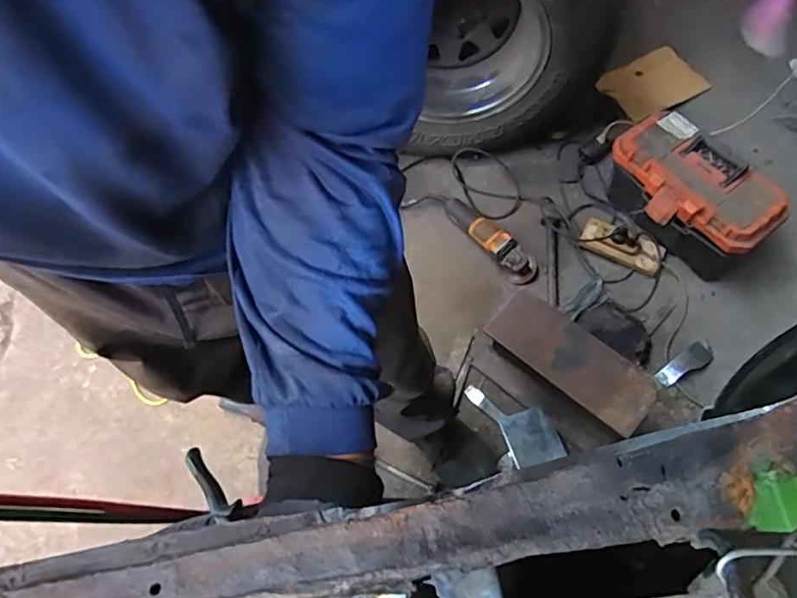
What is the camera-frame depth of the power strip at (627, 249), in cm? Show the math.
Edge pixels: (582, 229), (662, 263)
Actual size across the view ≈ 21.2 cm
Size in pixels = √((662 − 582)² + (263 − 229)²) = 87 px
Focal length ≈ 570 px
Distance = focal length × actual size ÷ size in pixels = 570 × 21.2 ÷ 87 = 138.9 cm
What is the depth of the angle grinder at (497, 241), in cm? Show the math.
Edge pixels: (449, 196), (532, 281)
Actual size across the view ≈ 29.3 cm
Size in pixels = √((532 − 449)² + (281 − 196)²) = 119 px
Distance = focal length × actual size ÷ size in pixels = 570 × 29.3 ÷ 119 = 140.3 cm
